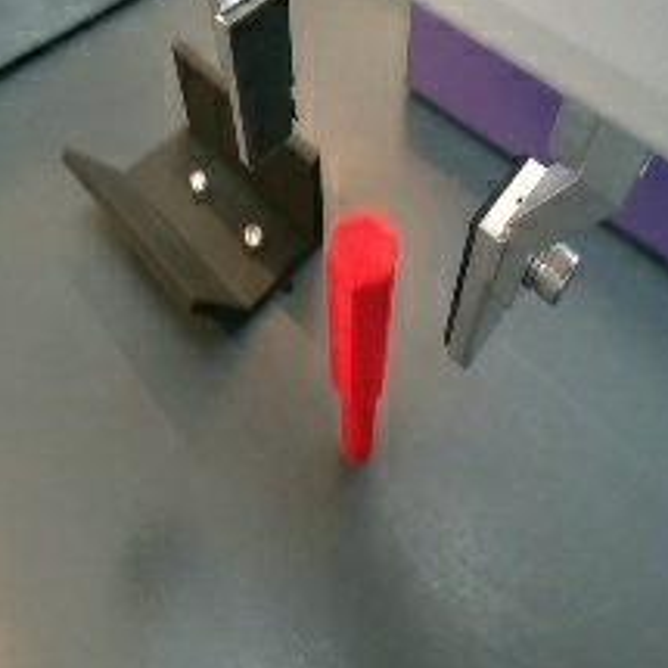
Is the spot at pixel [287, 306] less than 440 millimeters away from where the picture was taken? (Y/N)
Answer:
Y.
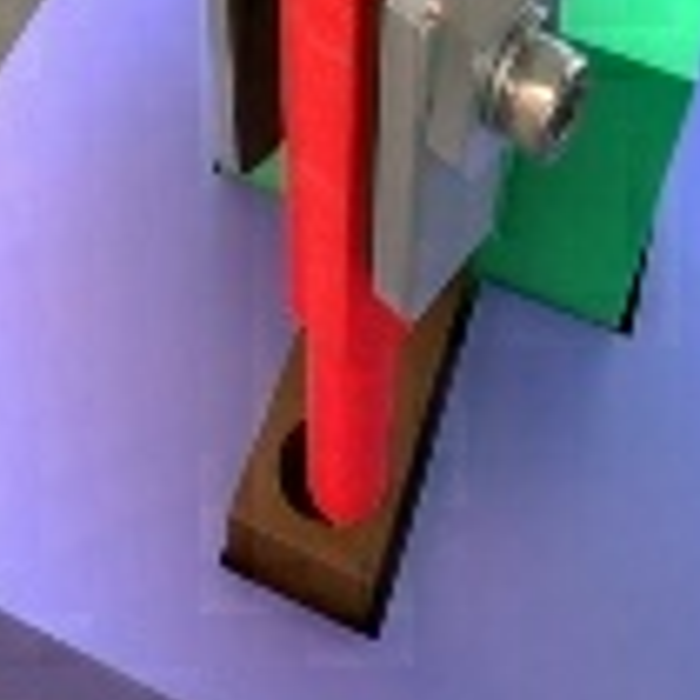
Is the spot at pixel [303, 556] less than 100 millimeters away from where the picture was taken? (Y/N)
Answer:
N.
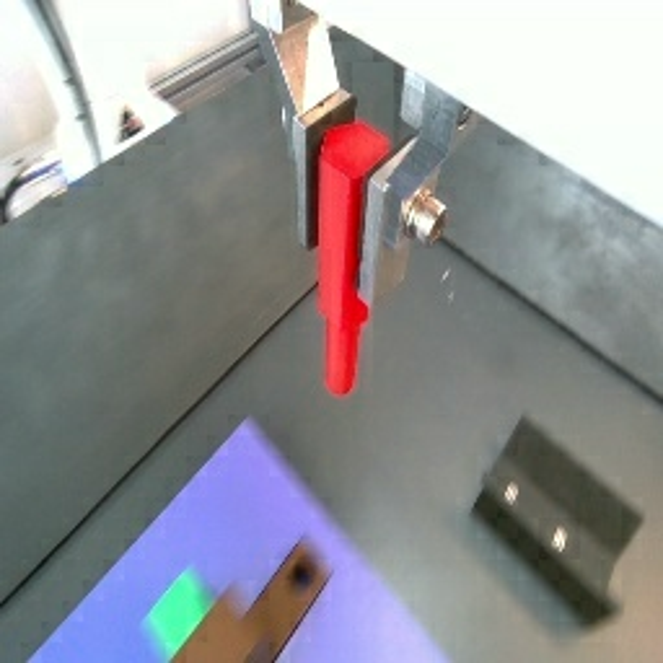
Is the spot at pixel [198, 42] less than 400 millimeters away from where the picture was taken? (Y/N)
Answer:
N.
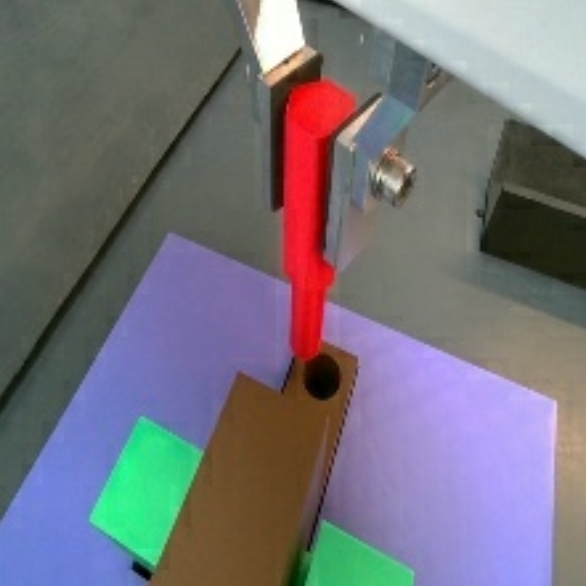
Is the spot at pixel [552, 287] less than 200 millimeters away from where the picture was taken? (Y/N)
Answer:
N.
